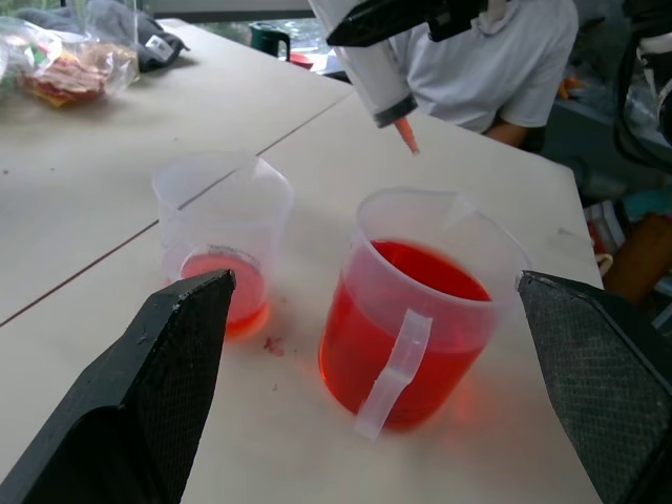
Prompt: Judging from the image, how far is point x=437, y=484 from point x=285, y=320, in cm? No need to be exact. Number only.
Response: 13

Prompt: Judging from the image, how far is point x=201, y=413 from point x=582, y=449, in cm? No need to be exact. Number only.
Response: 7

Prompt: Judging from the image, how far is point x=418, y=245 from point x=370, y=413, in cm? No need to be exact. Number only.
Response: 9

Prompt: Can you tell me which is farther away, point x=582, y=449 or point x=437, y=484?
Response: point x=437, y=484

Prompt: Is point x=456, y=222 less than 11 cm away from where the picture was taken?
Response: nope

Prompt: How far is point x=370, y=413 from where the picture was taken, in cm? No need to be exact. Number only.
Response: 19

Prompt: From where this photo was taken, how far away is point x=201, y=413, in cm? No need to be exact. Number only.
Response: 8

